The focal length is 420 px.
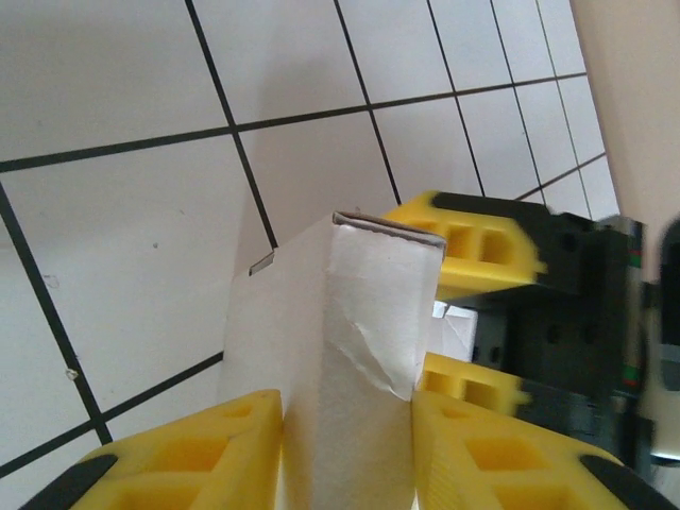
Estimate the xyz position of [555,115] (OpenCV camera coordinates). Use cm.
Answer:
(23.0, -15.0, 44.1)

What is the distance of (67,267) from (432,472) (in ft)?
0.50

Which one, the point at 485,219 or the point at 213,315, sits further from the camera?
the point at 213,315

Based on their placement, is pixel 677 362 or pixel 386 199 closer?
pixel 677 362

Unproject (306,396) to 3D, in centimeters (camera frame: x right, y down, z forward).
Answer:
(-0.6, 2.7, 8.3)

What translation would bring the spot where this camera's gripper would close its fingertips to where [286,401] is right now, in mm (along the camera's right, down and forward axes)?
(-13, -2, 0)

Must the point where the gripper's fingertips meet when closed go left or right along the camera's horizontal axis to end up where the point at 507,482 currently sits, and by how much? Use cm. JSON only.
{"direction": "right", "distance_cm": 2.2}

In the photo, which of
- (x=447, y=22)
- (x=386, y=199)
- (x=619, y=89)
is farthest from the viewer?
(x=619, y=89)

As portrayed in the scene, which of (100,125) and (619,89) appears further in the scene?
(619,89)

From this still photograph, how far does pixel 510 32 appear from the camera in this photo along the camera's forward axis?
15.68 inches

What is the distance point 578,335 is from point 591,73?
52.8cm

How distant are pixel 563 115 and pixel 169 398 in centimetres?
47.3

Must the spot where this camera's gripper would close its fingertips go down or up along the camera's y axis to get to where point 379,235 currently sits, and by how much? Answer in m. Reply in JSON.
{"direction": "up", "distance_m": 0.039}

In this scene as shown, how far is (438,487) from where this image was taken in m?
0.07

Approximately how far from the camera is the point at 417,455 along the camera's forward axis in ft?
0.28

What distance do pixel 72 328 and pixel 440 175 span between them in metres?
0.25

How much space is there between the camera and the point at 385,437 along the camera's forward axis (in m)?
0.08

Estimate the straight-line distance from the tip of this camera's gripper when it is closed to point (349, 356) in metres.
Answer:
0.02

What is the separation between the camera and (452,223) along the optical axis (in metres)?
0.13

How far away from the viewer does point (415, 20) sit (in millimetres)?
308

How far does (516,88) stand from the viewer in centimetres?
39.5

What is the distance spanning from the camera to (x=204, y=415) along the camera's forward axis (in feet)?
0.26

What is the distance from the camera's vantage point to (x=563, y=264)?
12.9 cm

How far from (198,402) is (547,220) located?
0.16 metres

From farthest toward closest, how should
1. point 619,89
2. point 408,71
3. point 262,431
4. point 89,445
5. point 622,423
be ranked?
point 619,89, point 408,71, point 89,445, point 622,423, point 262,431

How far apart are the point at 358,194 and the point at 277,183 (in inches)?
2.20

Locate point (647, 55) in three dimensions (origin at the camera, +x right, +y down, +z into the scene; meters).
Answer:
(0.368, -0.240, 0.495)
